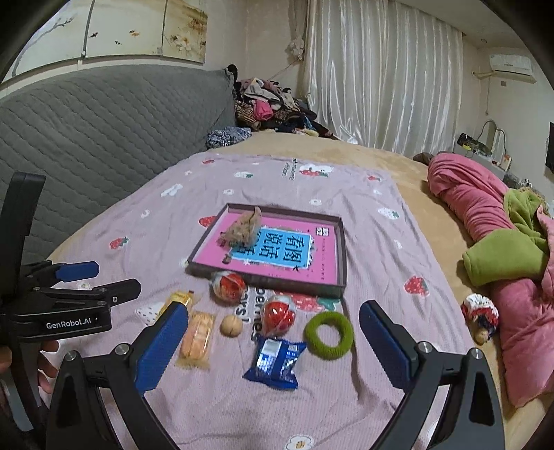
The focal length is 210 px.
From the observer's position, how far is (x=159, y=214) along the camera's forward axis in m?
0.556

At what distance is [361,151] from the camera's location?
4.213 feet

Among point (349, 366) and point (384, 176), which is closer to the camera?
point (349, 366)

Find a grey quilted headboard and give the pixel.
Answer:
(104, 121)

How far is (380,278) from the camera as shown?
0.398m

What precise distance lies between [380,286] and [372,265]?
0.199 ft

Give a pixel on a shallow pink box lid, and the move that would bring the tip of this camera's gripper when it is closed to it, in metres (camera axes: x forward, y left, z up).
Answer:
[341, 256], offset (0.312, -0.140, 0.006)

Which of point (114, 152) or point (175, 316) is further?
point (114, 152)

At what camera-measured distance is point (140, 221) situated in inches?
20.55

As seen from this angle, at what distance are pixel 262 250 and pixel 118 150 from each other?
0.723 metres

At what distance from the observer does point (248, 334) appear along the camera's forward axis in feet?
0.999

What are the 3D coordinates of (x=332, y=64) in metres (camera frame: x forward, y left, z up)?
(1.750, -0.663, 2.060)

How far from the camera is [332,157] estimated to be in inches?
42.49

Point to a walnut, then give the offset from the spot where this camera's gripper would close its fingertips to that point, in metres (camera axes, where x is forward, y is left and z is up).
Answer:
(231, 325), offset (0.164, 0.065, -0.087)

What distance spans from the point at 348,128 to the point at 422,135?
3.622 feet

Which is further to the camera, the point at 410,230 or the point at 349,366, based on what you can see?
the point at 410,230

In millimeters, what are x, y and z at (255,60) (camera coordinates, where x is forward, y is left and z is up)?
(1953, 253, 2311)

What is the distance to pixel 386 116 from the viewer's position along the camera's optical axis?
6.655 ft

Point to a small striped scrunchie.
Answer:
(480, 311)

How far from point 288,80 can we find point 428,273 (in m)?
2.682

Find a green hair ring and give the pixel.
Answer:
[329,330]

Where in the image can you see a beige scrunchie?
[243, 225]

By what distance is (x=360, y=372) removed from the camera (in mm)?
238
